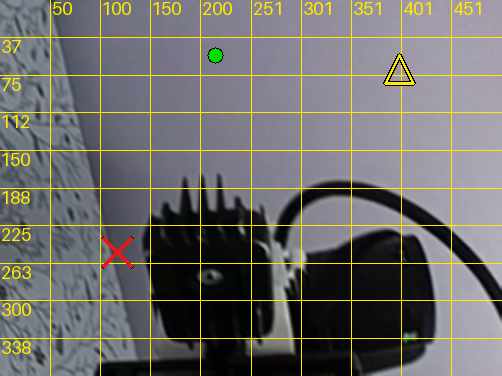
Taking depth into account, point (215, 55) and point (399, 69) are 25 cm apart.
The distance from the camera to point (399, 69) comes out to 84 cm.
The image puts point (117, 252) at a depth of 84 cm.
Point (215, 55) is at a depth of 86 cm.
